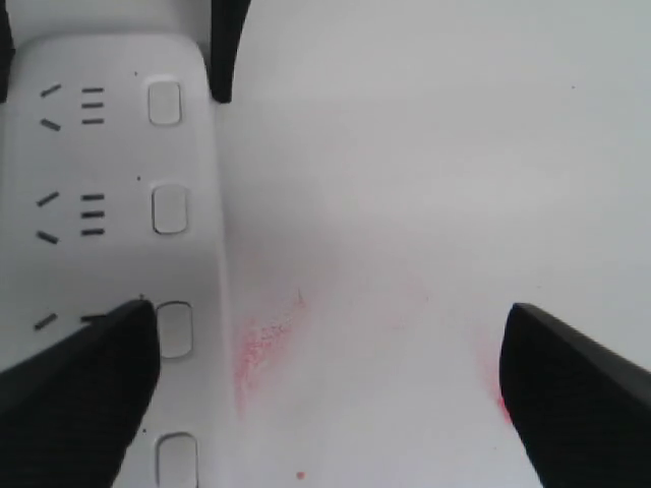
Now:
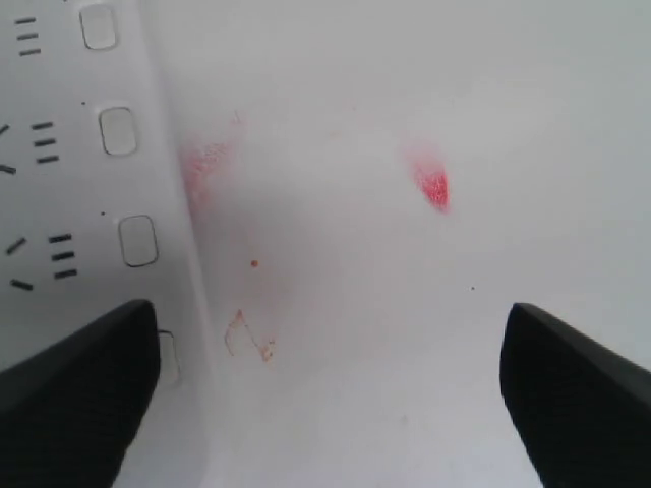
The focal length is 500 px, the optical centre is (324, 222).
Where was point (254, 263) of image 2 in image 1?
[300, 475]
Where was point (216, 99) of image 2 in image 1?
[279, 275]
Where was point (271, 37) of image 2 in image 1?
[345, 211]
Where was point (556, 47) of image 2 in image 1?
[650, 250]
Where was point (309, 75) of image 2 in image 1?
[381, 257]
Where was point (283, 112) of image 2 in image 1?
[349, 295]
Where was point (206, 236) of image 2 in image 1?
[250, 435]
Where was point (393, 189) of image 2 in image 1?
[462, 398]
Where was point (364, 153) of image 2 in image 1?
[433, 351]
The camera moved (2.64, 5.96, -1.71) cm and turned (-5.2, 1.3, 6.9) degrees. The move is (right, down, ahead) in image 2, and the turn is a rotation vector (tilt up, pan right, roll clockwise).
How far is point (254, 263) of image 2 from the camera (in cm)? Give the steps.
In image 1: (300, 475)
Lens distortion: small
With the camera's turn undone = (300, 475) rotated by (5.2, -1.3, -6.9) degrees = (317, 422)
Disparity in y = 422 - 263 = 159 px
Pixels from centre = 422 - 222 = 200 px
Depth = (focal length * move down - pixels from centre * move ahead) / disparity = (500 * 5.96 - 200 * (-1.71)) / 159 = (2980 - (-342)) / 159 = 3322 / 159 = 20.9 cm
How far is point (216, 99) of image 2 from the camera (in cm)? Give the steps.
In image 1: (279, 275)
Lens distortion: small
With the camera's turn undone = (279, 275) rotated by (5.2, -1.3, -6.9) degrees = (272, 235)
Disparity in y = 235 - 99 = 136 px
Pixels from centre = 235 - 222 = 13 px
Depth = (focal length * move down - pixels from centre * move ahead) / disparity = (500 * 5.96 - 13 * (-1.71)) / 136 = (2980 - (-22.23)) / 136 = 3002.23 / 136 = 22.1 cm
